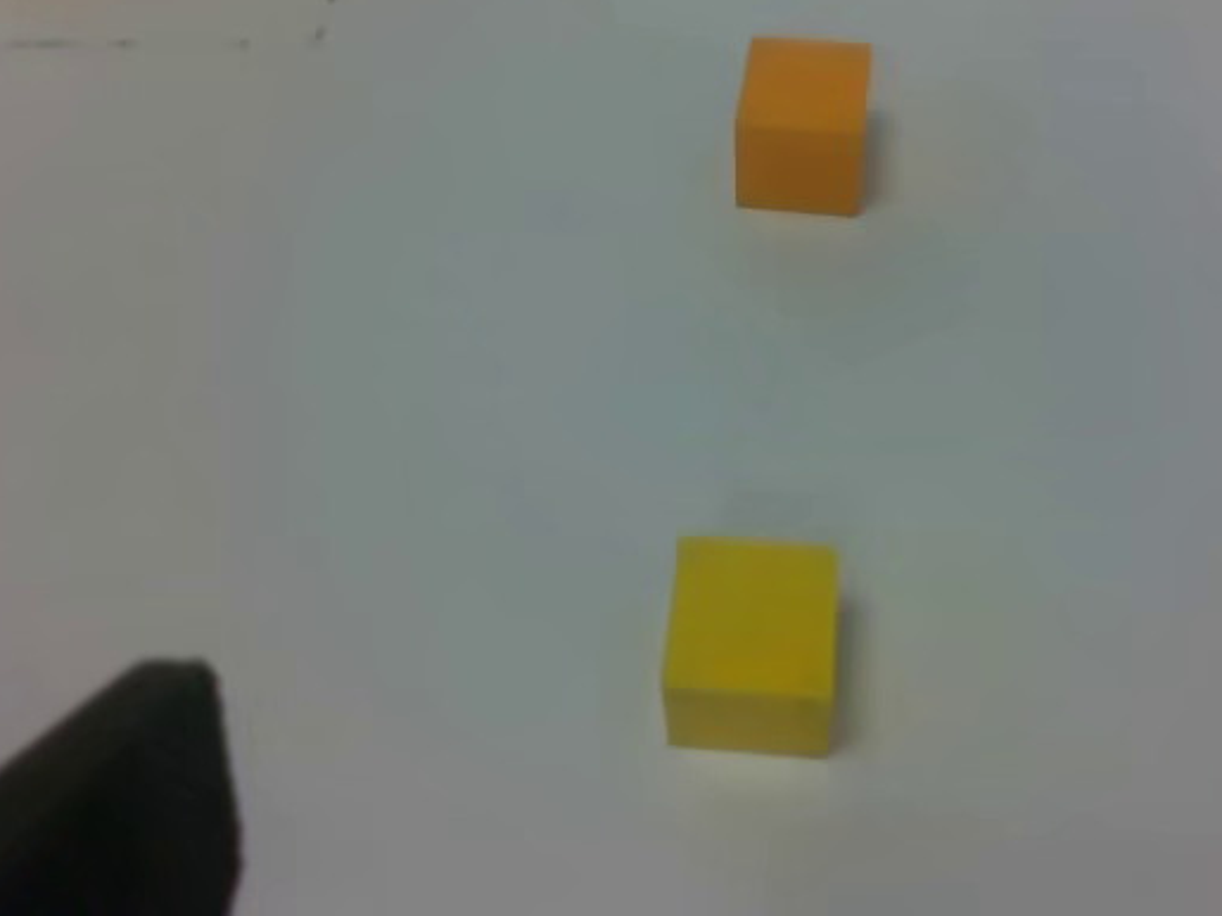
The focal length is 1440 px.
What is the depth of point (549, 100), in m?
0.42
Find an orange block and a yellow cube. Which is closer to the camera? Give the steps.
Orange block: pixel (800, 126), depth ≈ 37.1 cm
Yellow cube: pixel (748, 677), depth ≈ 28.5 cm
Depths: 28.5 < 37.1
Closer: yellow cube
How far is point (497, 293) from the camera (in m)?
0.38
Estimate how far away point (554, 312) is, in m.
0.38
